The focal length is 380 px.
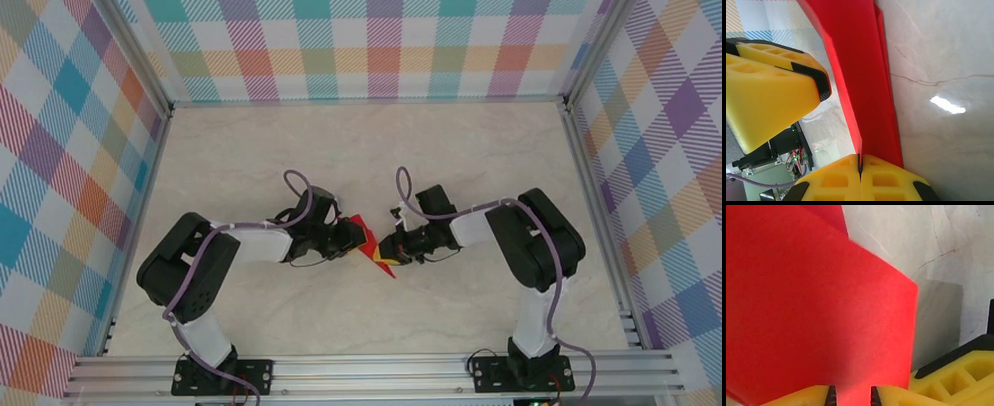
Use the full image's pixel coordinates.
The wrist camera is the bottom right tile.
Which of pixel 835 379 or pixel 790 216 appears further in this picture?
pixel 835 379

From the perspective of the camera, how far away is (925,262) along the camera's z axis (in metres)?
0.143

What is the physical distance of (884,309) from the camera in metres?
0.116

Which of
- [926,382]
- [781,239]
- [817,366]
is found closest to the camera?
[781,239]

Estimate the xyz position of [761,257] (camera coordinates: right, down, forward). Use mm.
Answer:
(-22, -11, 84)

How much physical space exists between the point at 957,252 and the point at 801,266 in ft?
0.291

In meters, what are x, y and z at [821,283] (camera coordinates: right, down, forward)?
(-0.010, -0.006, 0.098)

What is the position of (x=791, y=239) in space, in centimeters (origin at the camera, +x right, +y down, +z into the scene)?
(-1.6, -1.6, 8.8)

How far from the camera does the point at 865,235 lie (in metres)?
0.113

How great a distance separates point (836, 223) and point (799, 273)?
19 millimetres

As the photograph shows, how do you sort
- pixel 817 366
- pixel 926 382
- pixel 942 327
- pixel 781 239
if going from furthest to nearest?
pixel 942 327 → pixel 926 382 → pixel 817 366 → pixel 781 239

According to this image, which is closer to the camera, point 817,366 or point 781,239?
point 781,239

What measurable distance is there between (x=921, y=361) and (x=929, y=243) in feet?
0.170

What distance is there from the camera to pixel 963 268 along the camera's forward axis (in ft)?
0.550

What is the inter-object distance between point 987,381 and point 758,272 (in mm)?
92

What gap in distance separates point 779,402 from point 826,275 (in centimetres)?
3.4

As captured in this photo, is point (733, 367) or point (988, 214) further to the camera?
point (988, 214)

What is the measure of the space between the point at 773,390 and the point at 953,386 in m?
0.076

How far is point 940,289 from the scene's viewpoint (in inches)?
6.21

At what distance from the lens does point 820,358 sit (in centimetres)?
10.6

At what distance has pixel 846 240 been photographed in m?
0.100

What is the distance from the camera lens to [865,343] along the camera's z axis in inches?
4.55

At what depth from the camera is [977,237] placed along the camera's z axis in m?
0.170
